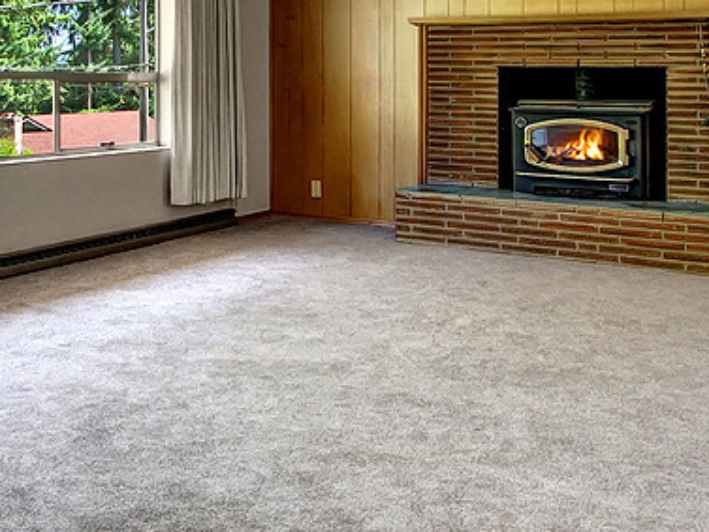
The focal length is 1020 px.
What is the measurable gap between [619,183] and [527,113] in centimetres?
67

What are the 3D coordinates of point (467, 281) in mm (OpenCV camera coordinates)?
(522, 59, 5102)

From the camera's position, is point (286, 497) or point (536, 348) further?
point (536, 348)

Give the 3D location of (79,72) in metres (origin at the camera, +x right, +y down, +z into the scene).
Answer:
(-1.53, -1.08, 5.45)

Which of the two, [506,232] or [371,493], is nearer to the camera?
[371,493]

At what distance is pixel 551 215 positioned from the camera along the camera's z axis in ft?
19.2

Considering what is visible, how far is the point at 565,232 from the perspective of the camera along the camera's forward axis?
19.1 feet

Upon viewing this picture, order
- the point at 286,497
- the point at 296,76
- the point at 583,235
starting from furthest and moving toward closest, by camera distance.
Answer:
1. the point at 296,76
2. the point at 583,235
3. the point at 286,497

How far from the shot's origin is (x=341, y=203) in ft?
23.1

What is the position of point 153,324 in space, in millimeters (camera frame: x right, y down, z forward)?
(-818, 234, 4073)

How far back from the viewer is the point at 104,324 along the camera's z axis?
4045mm

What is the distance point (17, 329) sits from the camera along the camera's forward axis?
3905 millimetres

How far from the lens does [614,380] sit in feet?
11.5

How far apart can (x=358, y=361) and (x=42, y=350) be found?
1.14 m

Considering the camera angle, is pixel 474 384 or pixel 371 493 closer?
pixel 371 493

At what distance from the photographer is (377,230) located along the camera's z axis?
668cm

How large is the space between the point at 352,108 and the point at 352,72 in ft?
0.79

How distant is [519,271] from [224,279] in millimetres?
1518

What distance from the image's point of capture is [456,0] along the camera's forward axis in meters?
6.47

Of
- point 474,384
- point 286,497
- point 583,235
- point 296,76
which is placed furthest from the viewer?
point 296,76

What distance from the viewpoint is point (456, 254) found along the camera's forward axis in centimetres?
587

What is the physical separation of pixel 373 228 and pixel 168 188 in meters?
1.41

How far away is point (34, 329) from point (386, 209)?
3.37 meters
